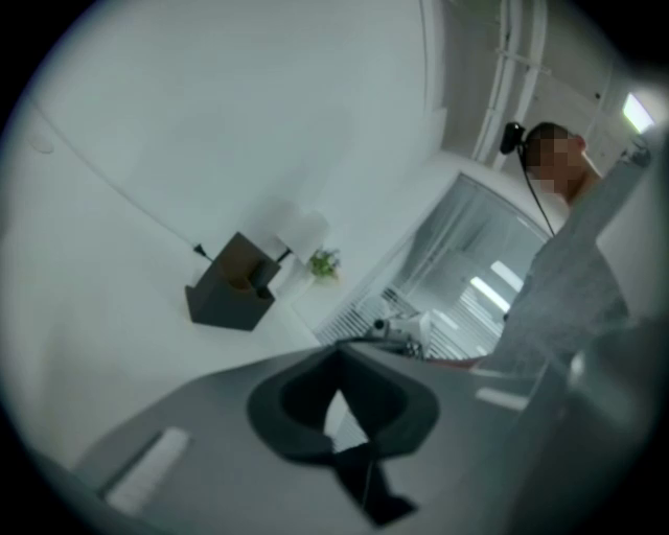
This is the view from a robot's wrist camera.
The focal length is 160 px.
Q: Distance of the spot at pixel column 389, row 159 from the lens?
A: approximately 0.771 metres
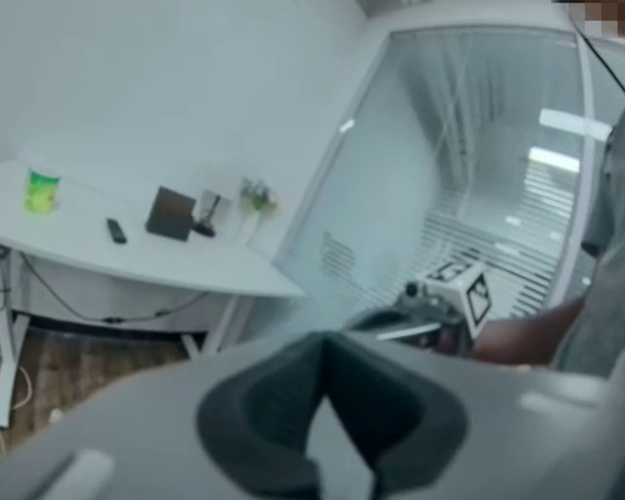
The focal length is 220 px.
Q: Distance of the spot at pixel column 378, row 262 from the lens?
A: approximately 0.867 metres
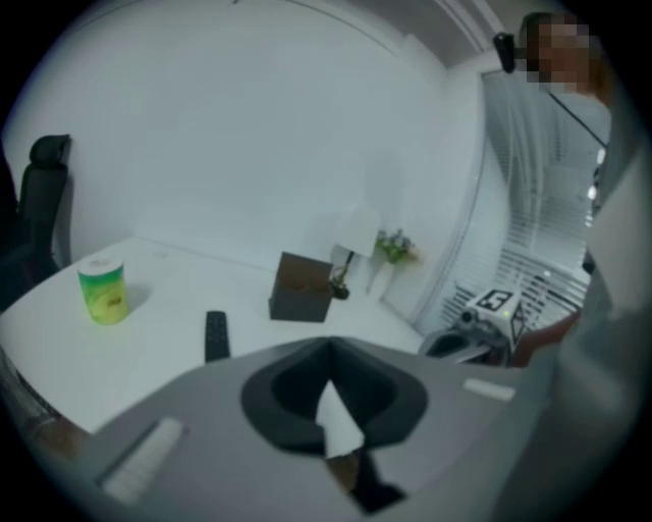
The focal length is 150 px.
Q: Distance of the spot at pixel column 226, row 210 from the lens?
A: approximately 0.492 metres
